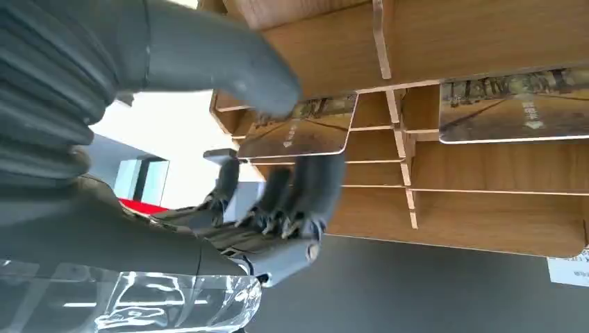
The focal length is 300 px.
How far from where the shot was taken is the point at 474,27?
0.11m

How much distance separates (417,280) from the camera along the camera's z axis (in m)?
0.26

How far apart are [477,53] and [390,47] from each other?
3.1 cm

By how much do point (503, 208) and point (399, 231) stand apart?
2.61 inches

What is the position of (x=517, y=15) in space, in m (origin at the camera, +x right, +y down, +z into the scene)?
(0.079, -0.055, 0.106)

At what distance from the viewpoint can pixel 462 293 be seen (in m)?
0.24

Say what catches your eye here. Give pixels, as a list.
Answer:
- brown card (300, 132)

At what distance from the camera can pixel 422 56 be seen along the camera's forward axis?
11.6cm

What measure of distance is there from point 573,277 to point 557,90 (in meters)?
0.20

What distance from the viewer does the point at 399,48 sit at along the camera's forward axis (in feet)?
0.40

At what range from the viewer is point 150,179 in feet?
11.47

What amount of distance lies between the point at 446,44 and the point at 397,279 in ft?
0.69

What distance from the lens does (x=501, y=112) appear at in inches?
3.69

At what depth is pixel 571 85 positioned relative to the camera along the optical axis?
9.2cm

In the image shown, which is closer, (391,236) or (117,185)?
(391,236)

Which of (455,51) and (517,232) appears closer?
(455,51)

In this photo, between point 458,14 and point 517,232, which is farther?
point 517,232

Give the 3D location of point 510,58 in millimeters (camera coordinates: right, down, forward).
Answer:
(74, -38, 102)
